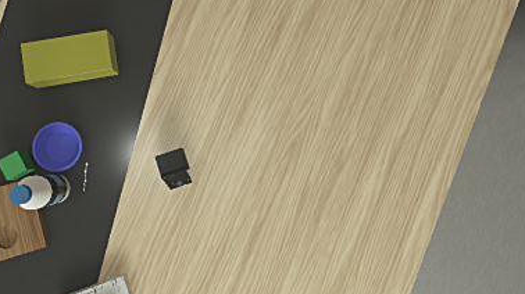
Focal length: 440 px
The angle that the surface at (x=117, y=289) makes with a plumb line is 89 deg.
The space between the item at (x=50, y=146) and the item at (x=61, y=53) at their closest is 7.5 cm.
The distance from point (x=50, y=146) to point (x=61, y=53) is 17.7 cm.
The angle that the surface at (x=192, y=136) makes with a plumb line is 90 deg.
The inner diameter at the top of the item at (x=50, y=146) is 8.2 cm.
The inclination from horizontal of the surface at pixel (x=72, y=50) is 0 deg.
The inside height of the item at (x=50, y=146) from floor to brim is 2.1 cm.
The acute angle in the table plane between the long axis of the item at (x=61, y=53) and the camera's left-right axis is 10 deg.
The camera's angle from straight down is 5 deg.
